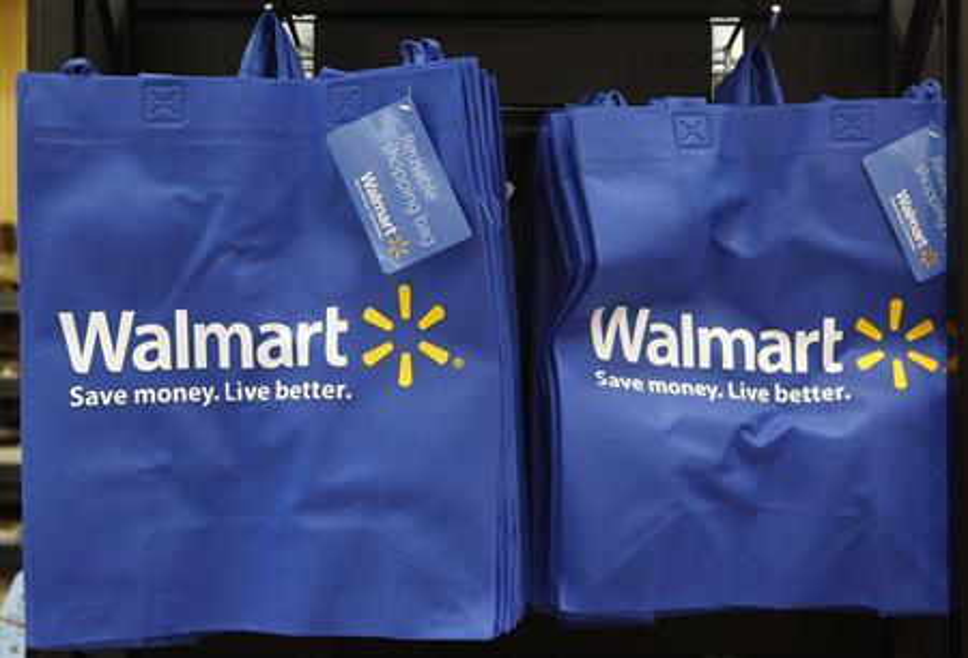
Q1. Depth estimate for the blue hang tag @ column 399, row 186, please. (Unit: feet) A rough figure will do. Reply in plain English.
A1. Looks like 4 feet.

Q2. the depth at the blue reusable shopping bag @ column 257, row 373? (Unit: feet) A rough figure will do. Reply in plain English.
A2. It's roughly 4 feet from the lens.

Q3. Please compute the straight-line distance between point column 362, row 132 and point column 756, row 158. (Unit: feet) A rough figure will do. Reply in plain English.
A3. Close to 1 foot.

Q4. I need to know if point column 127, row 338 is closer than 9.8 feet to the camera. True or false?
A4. True.

